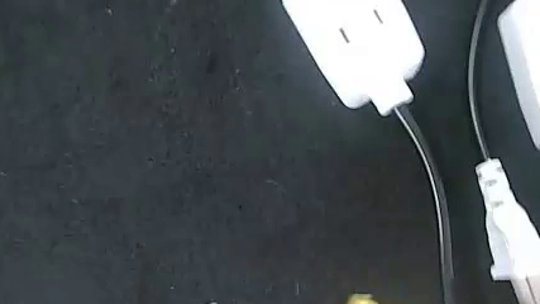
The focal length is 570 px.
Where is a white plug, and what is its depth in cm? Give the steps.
Position in the image: (347, 10)
Endpoints: (311, 54), (401, 2)
Span in the image = √((401 − 311)² + (54 − 2)²) = 104 px
Actual span ≈ 3.1 cm
Depth = focal length × actual span ÷ span in the image = 570 × 3.1 ÷ 104 = 17.0 cm
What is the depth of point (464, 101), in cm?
19.6
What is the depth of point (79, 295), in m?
0.212
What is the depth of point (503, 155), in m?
0.196
